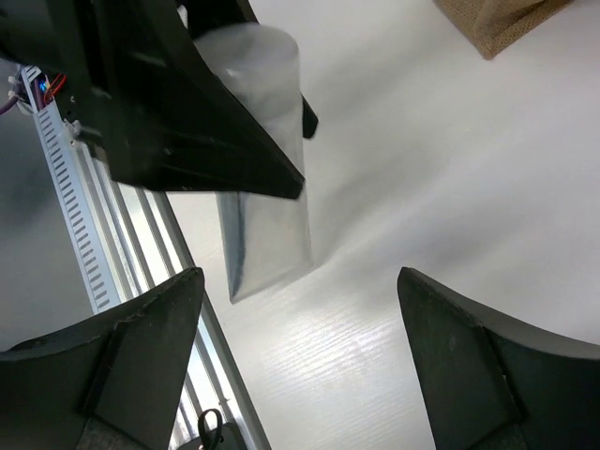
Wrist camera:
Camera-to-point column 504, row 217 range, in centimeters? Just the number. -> 29.9
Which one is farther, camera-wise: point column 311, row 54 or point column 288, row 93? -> point column 311, row 54
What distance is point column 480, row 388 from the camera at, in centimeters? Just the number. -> 8.1
